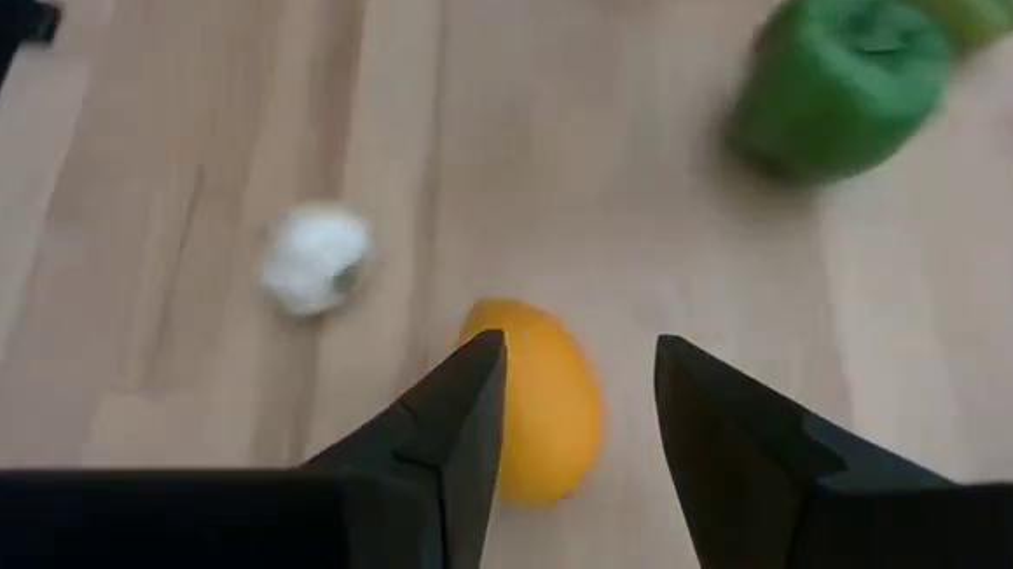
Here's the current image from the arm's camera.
Operator: Viewed from the camera, which direction does the orange at [554, 397] move if it trades places with the garlic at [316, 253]: left or right?
Robot: Left.
Operator: Copying the photo's arrangement of the orange at [554, 397] and the garlic onto a shelf, which side would the orange at [554, 397] occupy, right or left?
Robot: Right.
